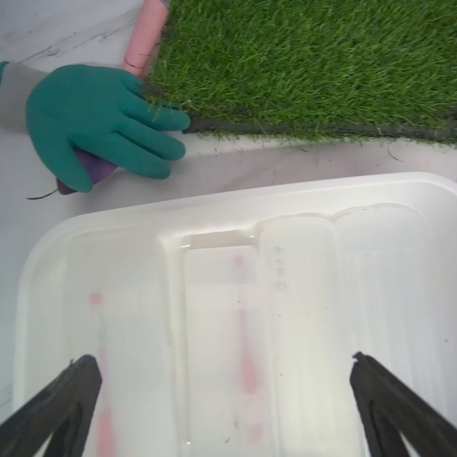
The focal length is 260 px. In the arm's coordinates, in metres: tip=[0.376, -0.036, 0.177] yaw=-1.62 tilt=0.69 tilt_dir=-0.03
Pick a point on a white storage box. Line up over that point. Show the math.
White storage box: pixel (222, 297)
Going straight down, the gripper lands at: (233, 322)
Gap right in the image ~ -0.010 m
Gap up in the image ~ 0.021 m
Image right, in the arm's axes = (cos(yaw), sin(yaw)) = (cos(-1.62), sin(-1.62)) = (-0.049, -0.999)
Image up, in the arm's axes = (-sin(yaw), cos(yaw)) = (0.999, -0.049)
Move = gap right * image right + gap up * image up = -0.010 * (-0.049, -0.999) + 0.021 * (0.999, -0.049) = (0.021, 0.009) m
Goal = tip + move = (0.376, -0.036) + (0.021, 0.009) = (0.397, -0.027) m
Length of the move = sqrt(0.021**2 + 0.009**2) = 0.023 m
Lined up to begin with (within 0.02 m)? 0.023 >= 0.02, so no
